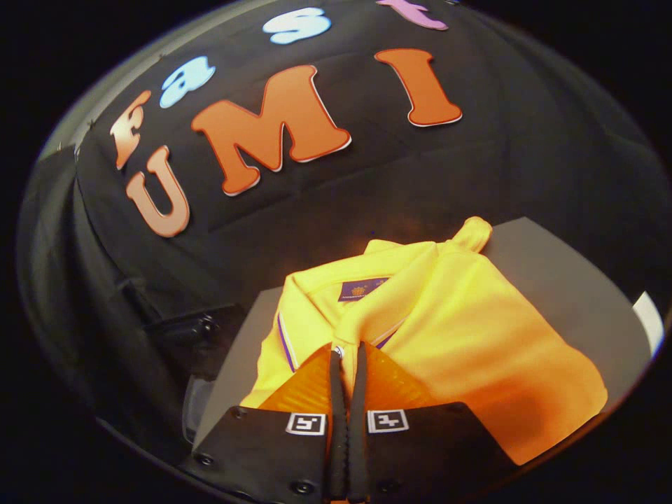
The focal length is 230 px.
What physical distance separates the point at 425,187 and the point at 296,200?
1.155 ft

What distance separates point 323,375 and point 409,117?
613mm

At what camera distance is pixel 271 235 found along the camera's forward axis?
67.5 cm

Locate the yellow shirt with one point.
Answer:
[454,329]

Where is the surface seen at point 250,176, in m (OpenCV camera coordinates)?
(-0.238, -0.243, 0.576)

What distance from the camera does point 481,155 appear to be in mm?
482

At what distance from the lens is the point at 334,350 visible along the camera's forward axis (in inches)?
5.08

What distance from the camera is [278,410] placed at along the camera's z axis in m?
0.071

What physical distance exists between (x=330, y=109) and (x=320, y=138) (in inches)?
3.68

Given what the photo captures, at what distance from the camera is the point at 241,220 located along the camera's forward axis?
655 mm

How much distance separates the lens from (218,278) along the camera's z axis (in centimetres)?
79.8

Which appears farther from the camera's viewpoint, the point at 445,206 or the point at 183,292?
the point at 183,292

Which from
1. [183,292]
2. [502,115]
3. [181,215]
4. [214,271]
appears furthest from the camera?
[183,292]

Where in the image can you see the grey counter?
(566, 280)

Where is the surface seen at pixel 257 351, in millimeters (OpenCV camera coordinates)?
(-89, 124, 221)

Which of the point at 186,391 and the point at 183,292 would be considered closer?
the point at 186,391

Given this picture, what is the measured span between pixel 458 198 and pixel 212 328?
0.702m

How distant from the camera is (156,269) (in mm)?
811

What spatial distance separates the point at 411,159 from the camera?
0.521m
